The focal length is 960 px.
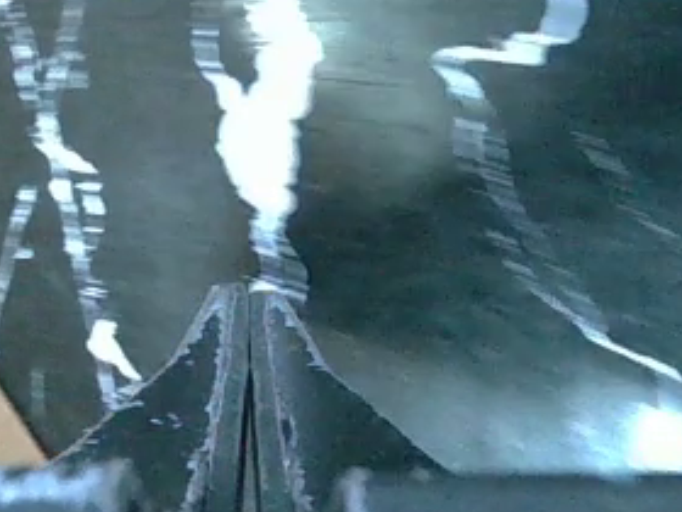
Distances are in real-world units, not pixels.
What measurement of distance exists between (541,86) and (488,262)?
2.7cm

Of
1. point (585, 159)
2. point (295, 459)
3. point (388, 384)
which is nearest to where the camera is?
point (295, 459)

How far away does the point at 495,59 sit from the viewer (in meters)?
0.132

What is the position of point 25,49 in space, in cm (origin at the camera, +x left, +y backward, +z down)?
(5.3, -15.4, -3.4)

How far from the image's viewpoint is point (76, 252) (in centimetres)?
16.6

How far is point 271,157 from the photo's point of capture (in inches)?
5.81

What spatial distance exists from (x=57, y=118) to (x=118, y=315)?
0.120ft

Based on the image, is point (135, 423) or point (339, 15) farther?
point (339, 15)

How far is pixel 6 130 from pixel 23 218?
0.053 ft

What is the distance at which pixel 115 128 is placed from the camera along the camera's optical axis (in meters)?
0.154

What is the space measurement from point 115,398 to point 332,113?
6.1cm

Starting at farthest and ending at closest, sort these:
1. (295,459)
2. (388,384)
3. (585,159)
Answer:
(388,384)
(585,159)
(295,459)

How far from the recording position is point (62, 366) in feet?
0.579

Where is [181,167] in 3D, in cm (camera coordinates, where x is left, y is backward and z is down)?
(2.6, -15.3, -1.4)

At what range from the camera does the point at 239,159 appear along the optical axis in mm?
149

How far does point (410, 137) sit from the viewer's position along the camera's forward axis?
140 millimetres

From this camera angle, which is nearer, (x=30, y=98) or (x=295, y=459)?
(x=295, y=459)

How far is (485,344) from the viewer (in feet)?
0.487

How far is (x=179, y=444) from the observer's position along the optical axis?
0.088m

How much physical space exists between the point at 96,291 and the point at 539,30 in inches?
3.47

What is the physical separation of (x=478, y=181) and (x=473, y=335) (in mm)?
24

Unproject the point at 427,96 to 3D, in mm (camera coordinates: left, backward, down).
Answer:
(-12, -137, -23)
